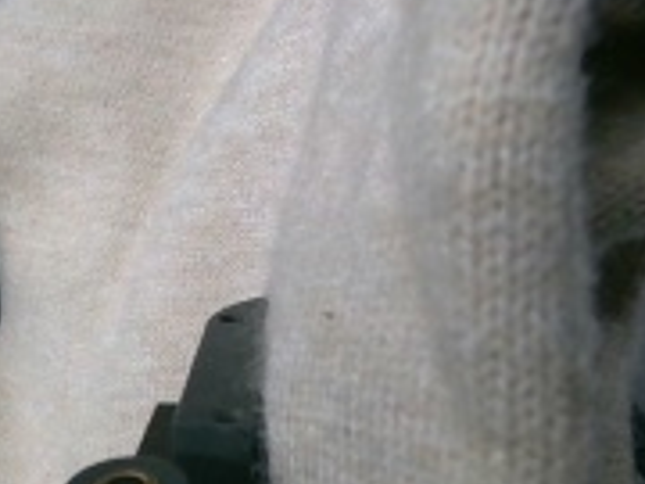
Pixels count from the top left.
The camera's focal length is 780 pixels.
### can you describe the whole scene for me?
pale, off-white knit fabric fills most of the view, hanging in soft folds with a ribbed section toward the right. a dark piece of hardware is partly hidden behind the fabric near the bottom left. the right edge has some dark, blurry areas that are hard to make out.

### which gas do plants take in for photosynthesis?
carbon dioxide

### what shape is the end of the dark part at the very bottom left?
rounded

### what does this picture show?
it's a blurry close-up of cream-coloured knitted fabric with a dark gripper-like part poking in at the bottom.

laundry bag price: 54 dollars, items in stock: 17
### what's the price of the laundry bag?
54 dollars

### Which has the larger distance to the camera, pixel (34, 152) or pixel (456, 91)?
pixel (34, 152)

### For this image, determine the depth of the point at pixel (453, 353). In mm, please.
57

### Between pixel (130, 166) and pixel (234, 410), which is nearer the lens?
pixel (234, 410)

